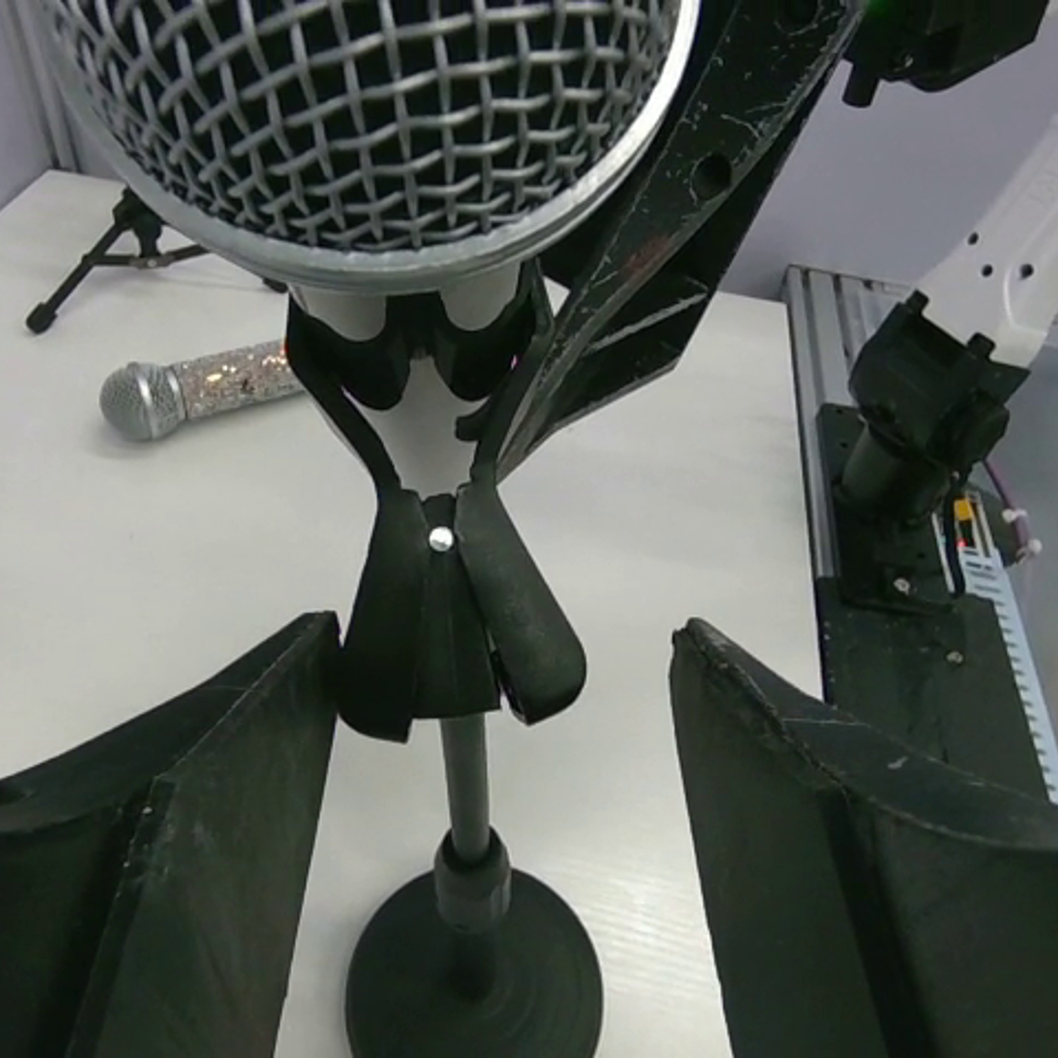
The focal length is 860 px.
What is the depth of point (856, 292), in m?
0.80
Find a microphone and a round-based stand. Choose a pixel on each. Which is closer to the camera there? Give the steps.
Microphone: at (146, 397), depth ~ 54.9 cm
Round-based stand: at (406, 1012), depth ~ 35.3 cm
Depths: 35.3 < 54.9
Closer: round-based stand
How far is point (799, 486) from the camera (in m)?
0.61
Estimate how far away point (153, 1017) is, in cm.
7.6
